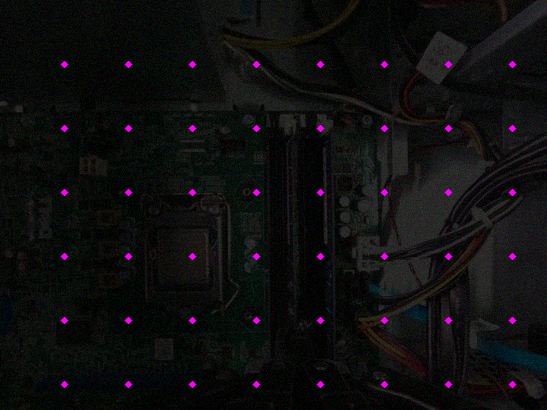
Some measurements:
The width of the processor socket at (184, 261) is 3.0 cm.
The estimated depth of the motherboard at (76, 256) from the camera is 20.2 cm.
